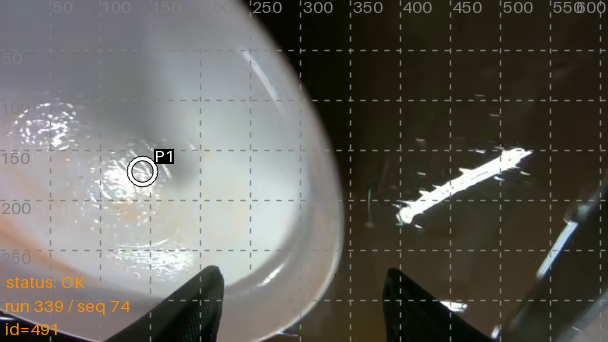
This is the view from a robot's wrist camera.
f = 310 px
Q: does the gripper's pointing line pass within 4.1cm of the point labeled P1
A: no
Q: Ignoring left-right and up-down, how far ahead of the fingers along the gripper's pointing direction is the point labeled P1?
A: ~3.2cm
